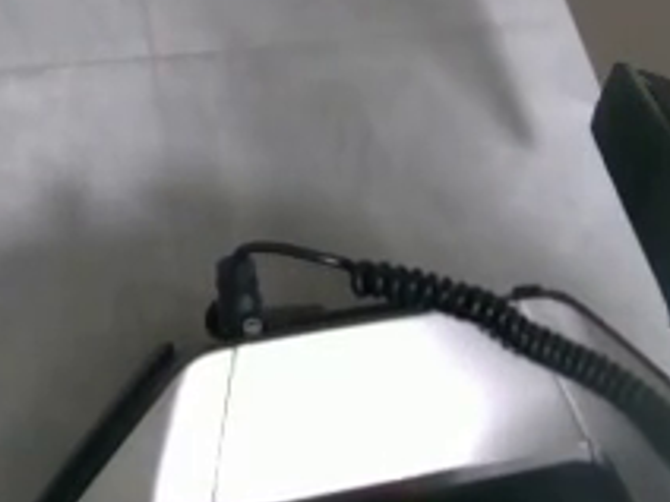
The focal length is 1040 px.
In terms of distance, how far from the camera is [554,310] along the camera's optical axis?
648 mm

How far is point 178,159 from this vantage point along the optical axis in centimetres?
83.5

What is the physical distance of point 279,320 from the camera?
60.9 cm

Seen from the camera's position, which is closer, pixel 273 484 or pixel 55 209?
pixel 273 484

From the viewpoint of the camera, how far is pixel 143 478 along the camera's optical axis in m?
0.56

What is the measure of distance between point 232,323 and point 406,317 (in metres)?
0.10

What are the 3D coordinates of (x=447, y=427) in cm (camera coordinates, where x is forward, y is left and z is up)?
(62.2, -5.9, -9.9)

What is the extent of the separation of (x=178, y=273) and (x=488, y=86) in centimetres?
32.4

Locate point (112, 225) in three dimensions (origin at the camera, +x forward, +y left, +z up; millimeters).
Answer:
(812, 179, 20)

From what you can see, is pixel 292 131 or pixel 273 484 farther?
pixel 292 131

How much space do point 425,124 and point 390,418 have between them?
37.0 cm

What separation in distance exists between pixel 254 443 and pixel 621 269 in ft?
1.60

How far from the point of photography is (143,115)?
32.60 inches

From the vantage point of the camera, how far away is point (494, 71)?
94.2cm

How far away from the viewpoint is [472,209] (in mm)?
922

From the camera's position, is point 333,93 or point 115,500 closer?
point 115,500

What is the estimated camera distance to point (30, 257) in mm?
788

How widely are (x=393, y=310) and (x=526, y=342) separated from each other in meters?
0.08

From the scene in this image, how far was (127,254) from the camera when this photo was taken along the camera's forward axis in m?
0.81

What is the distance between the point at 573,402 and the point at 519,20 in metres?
0.42

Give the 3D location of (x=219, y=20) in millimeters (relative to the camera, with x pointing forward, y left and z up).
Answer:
(858, 99, 194)
